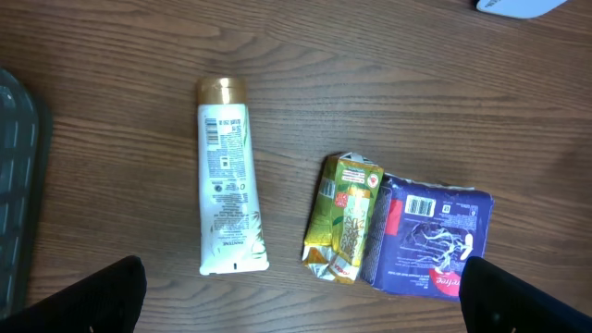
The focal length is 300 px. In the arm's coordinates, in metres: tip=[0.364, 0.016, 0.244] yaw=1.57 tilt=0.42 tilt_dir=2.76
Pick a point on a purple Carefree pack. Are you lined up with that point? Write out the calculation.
Purple Carefree pack: at (430, 218)
Where the gripper would land: (259, 181)
Offset right in the image ≈ 0.176 m
Offset up in the image ≈ -0.035 m
Image right, in the arm's axes = (cos(yaw), sin(yaw)) = (cos(1.57), sin(1.57)) = (0.001, 1.000)
Image up, in the arm's axes = (-sin(yaw), cos(yaw)) = (-1.000, 0.001)
Move = offset right × image right + offset up × image up = 0.176 × (0.001, 1.000) + (-0.035) × (-1.000, 0.001) = (0.035, 0.176) m
Goal = tip + move = (0.364, 0.016) + (0.035, 0.176) = (0.399, 0.192) m
Length of the move = √(0.035² + 0.176²) = 0.179 m
Lined up (within 0.02 m)? 0.179 ≥ 0.02, so no
